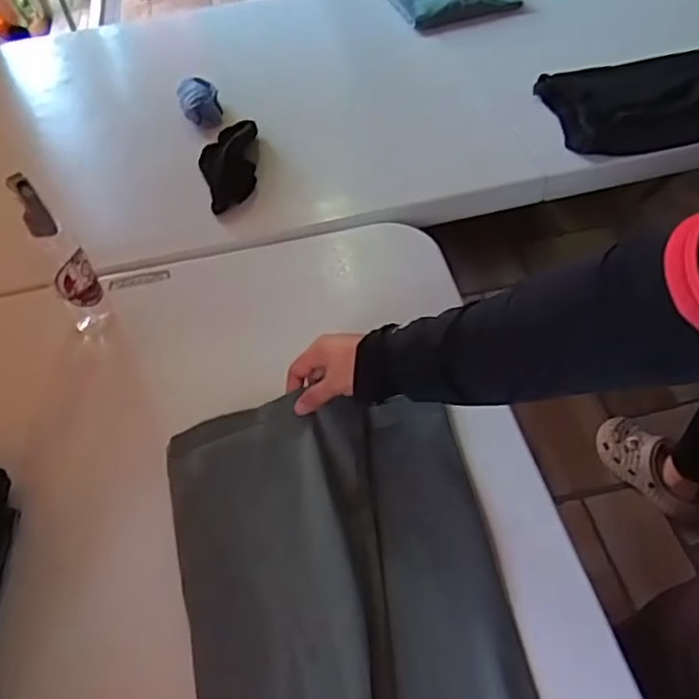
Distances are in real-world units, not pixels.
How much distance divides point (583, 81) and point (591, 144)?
161 millimetres

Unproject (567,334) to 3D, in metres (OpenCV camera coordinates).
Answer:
(0.151, -0.011, 0.448)

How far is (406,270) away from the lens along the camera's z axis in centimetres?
79.6

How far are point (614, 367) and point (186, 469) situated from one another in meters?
0.38

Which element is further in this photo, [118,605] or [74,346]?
[74,346]

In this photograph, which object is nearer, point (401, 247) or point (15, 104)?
point (401, 247)

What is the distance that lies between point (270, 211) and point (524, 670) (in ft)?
2.03

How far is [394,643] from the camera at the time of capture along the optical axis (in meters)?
0.50

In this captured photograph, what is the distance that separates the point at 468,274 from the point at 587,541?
0.69m

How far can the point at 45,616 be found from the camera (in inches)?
21.99

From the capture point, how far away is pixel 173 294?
785 millimetres

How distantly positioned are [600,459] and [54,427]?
1094 mm

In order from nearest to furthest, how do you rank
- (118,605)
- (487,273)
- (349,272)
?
(118,605), (349,272), (487,273)

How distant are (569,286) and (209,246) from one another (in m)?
0.52

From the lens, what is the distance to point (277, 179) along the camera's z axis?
0.91 meters

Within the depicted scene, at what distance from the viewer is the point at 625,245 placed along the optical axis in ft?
1.37

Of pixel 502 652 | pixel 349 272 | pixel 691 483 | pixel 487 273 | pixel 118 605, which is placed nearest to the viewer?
pixel 502 652

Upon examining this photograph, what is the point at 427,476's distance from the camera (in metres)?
0.60

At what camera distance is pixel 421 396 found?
0.56 meters

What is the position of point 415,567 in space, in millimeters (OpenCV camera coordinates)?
(55, 180, 543)

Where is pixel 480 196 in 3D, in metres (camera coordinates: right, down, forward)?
(0.177, -0.207, 0.859)

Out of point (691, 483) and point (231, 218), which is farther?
point (691, 483)

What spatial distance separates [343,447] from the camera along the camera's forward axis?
600mm
